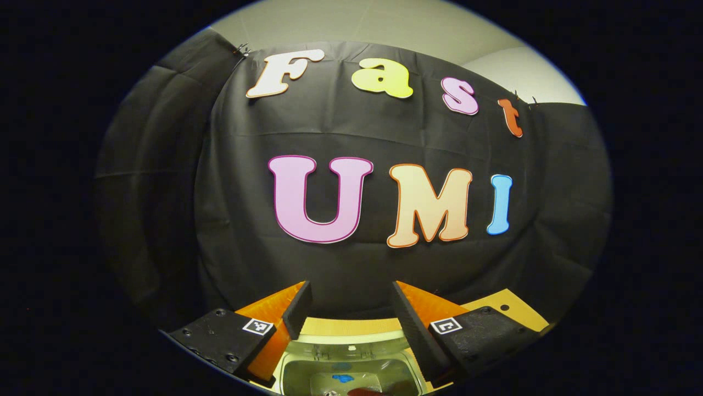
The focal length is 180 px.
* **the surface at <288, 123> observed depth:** 455 millimetres.
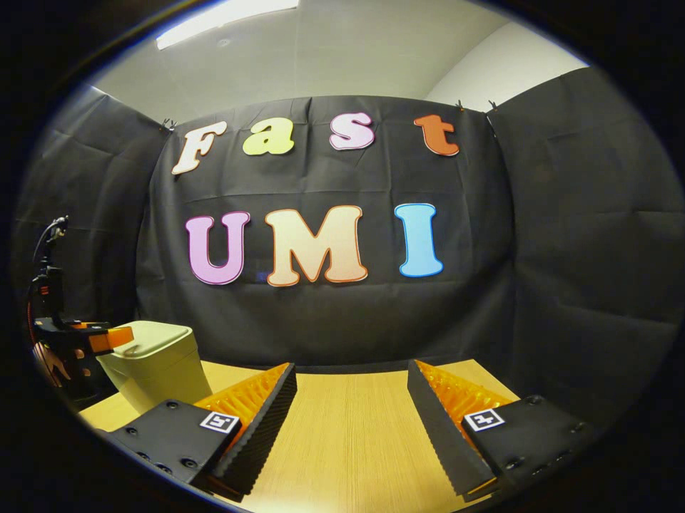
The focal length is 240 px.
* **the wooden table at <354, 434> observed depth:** 360 millimetres.
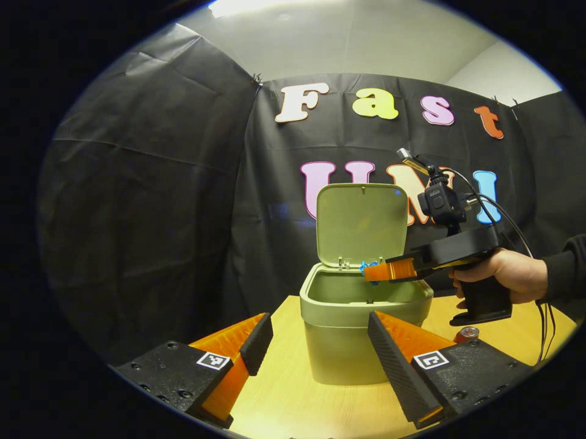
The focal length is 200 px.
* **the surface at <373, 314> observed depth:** 126 millimetres.
